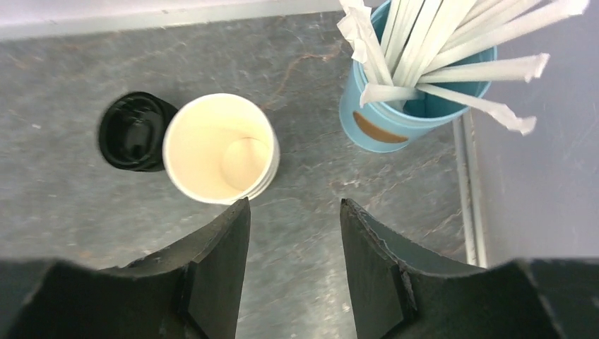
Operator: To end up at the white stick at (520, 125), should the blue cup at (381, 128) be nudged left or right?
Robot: Right.
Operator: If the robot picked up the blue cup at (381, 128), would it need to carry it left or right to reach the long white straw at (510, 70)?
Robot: Right.
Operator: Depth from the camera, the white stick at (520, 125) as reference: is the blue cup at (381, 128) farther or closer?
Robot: Farther.
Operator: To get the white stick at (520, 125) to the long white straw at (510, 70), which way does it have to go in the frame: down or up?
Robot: Up.
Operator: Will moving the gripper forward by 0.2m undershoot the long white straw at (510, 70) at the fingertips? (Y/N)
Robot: N.
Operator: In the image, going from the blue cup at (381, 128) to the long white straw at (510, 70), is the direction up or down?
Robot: Up.
